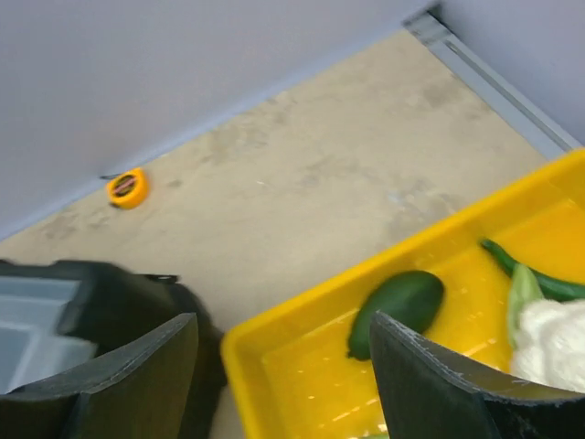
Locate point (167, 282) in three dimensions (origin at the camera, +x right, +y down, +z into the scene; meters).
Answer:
(-0.107, 0.054, 0.337)

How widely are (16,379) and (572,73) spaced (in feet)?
1.78

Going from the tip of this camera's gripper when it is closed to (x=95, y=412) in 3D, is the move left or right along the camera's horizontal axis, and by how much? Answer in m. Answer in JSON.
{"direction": "left", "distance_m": 0.030}

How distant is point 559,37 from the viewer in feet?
1.33

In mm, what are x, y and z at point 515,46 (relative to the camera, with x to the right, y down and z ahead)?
(265, -206, 474)

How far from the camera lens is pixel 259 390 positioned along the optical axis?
1.155ft

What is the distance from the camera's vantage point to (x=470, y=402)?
0.07 meters

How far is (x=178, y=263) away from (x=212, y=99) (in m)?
0.25

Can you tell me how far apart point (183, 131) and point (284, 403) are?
0.42m

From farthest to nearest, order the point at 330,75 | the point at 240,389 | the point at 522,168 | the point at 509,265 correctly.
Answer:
the point at 330,75 → the point at 522,168 → the point at 509,265 → the point at 240,389

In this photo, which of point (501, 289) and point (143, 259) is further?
point (143, 259)

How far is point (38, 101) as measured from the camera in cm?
50.6

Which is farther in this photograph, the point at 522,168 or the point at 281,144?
the point at 281,144

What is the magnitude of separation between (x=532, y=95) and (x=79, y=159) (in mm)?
623

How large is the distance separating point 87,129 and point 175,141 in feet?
0.40

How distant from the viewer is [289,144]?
0.54 meters

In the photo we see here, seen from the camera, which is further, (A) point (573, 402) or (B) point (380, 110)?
(B) point (380, 110)

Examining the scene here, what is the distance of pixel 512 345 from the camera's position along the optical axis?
32.3 centimetres

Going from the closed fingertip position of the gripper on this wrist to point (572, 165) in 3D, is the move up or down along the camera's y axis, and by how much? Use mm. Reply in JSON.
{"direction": "up", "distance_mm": 85}

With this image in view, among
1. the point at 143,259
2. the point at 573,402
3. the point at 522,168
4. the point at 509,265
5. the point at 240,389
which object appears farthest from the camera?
the point at 143,259

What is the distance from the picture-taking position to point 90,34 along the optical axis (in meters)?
0.47

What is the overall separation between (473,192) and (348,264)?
15.2 cm

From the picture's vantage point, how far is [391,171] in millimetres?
466

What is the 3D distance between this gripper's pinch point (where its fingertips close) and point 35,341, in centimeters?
17.5

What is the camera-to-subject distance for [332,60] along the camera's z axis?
0.59 meters

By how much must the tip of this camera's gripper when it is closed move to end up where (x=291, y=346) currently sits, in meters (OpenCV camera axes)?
(0.003, 0.088, 0.247)

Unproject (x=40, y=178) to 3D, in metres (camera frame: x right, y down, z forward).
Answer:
(-0.382, -0.062, 0.591)
